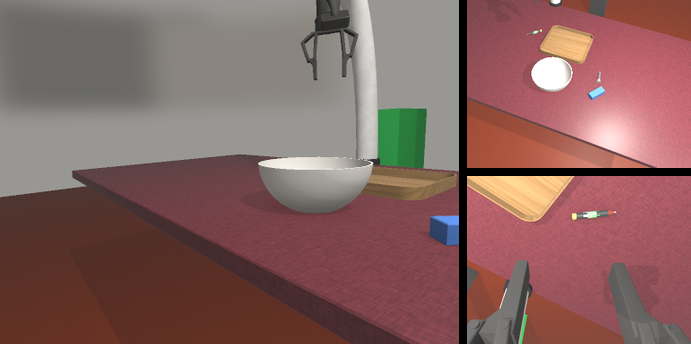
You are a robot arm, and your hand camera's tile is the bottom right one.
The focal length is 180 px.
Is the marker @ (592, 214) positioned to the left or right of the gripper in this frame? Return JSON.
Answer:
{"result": "right"}
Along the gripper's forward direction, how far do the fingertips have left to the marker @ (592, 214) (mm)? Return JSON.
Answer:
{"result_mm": 248}
